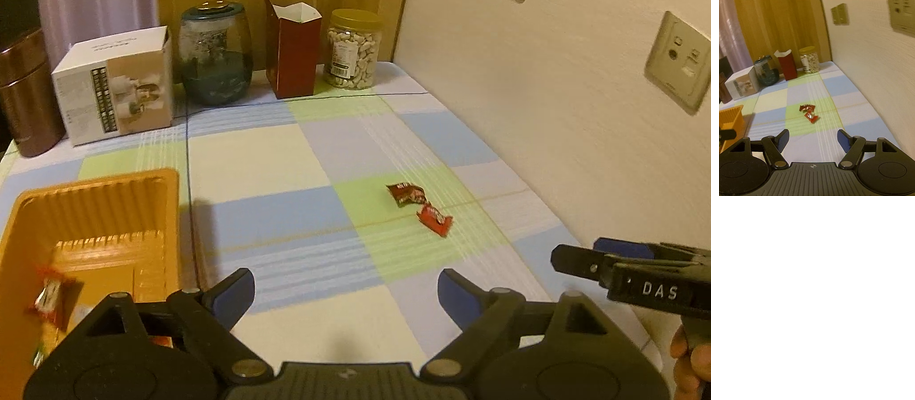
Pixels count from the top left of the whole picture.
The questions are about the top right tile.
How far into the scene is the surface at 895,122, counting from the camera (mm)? 229
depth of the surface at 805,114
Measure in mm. 352
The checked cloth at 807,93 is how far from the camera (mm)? 470
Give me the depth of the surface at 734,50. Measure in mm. 1192
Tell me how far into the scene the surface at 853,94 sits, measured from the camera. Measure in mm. 410
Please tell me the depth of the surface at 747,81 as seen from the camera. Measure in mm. 526
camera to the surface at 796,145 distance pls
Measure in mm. 282
